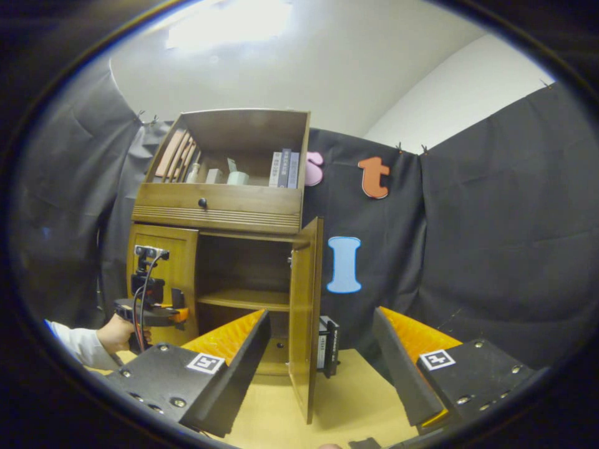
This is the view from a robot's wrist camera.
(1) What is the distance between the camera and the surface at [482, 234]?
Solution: approximately 60.6 cm
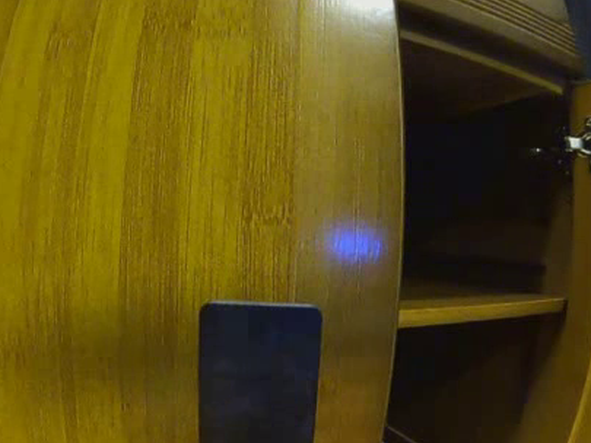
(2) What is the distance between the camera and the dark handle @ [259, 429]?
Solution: approximately 9.4 cm
